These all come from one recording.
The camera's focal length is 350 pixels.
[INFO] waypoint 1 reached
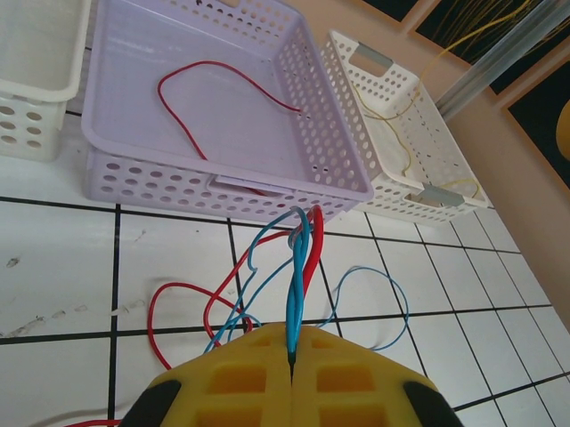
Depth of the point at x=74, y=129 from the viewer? 308 mm
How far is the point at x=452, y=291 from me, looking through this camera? 472 mm
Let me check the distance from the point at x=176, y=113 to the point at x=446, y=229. 434 mm
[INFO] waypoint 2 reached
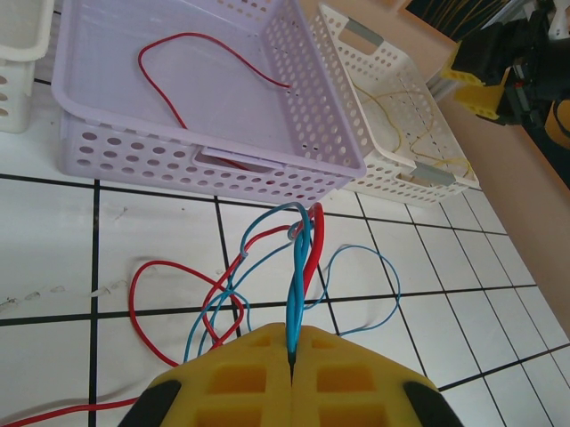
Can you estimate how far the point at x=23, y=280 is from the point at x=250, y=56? 389 mm
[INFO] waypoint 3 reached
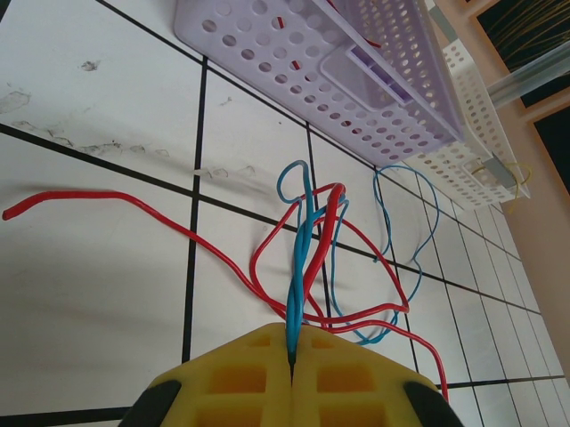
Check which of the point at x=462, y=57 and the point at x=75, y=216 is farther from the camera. The point at x=462, y=57
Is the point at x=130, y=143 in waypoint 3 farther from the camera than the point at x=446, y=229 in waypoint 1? No
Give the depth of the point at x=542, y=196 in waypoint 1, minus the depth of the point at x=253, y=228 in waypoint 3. 481 mm
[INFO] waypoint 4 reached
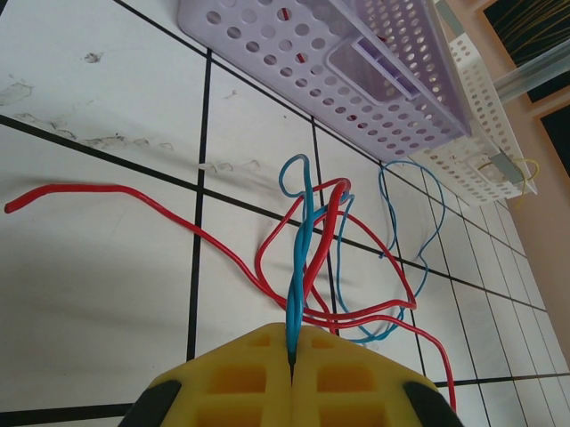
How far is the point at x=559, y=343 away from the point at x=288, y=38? 678 mm
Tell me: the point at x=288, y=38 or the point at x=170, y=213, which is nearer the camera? The point at x=170, y=213
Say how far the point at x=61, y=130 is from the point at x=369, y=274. 214 mm
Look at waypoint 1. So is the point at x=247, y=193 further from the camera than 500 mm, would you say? No
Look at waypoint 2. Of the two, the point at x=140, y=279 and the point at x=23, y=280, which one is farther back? The point at x=140, y=279
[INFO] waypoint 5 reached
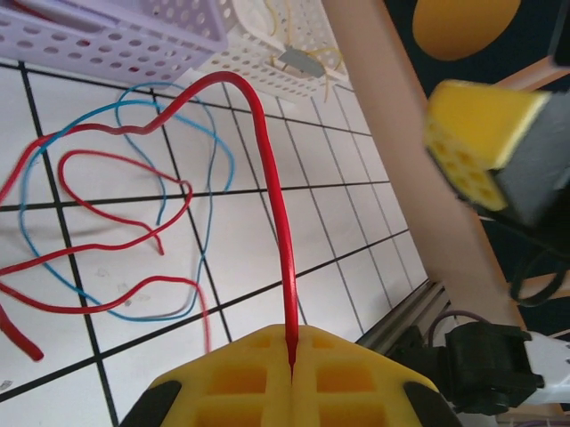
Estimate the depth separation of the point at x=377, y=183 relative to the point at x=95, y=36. 414 mm
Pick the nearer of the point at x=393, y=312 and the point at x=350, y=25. The point at x=393, y=312
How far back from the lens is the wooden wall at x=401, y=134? 734 mm
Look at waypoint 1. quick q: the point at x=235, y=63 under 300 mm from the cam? No
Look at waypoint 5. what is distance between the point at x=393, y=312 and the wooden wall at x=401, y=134 386 mm
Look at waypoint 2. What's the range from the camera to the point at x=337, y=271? 363 mm
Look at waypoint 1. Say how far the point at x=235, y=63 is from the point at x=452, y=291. 431 mm
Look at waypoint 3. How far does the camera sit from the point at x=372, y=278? 278 mm
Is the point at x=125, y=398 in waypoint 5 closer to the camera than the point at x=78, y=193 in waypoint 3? No
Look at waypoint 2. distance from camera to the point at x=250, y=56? 480 mm
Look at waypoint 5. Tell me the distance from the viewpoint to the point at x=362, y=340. 432 mm
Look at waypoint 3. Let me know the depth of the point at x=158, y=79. 199 mm
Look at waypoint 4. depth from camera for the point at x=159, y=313 146 mm
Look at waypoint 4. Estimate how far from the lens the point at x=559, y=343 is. 591 mm
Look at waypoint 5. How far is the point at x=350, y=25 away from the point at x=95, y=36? 678 mm
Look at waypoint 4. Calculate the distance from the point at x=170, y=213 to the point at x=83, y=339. 63 mm
